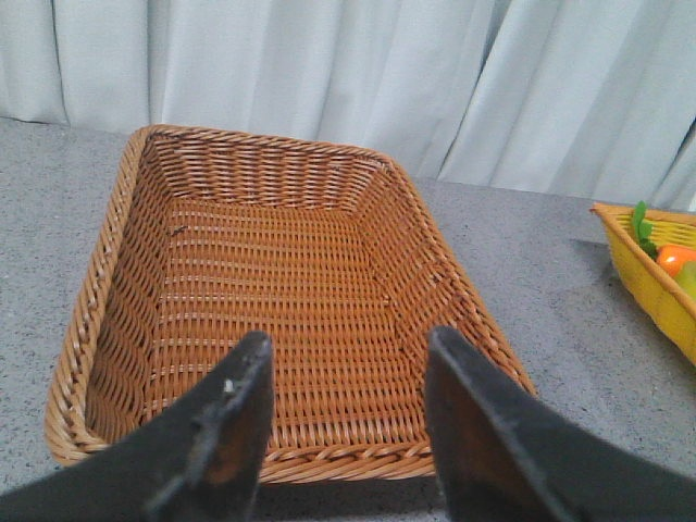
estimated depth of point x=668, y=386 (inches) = 17.6
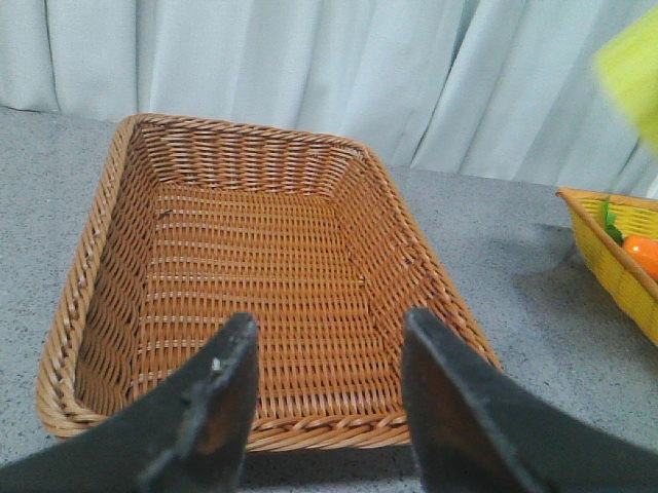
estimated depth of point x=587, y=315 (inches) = 19.4
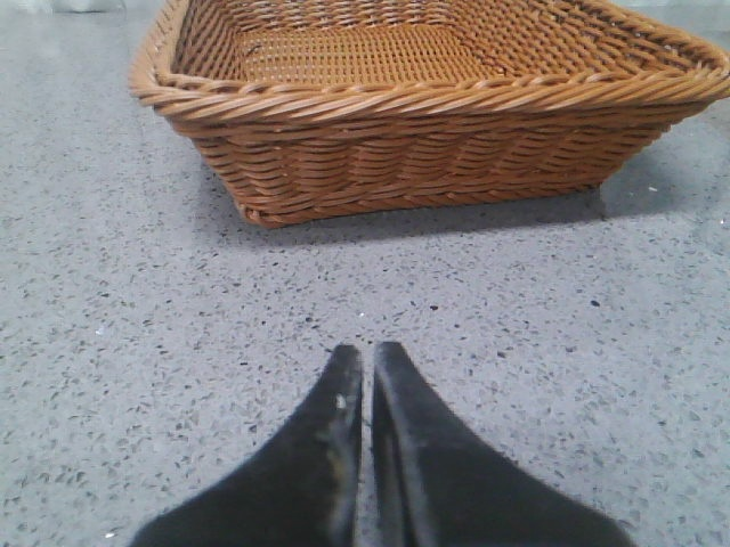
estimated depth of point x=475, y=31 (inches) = 16.8
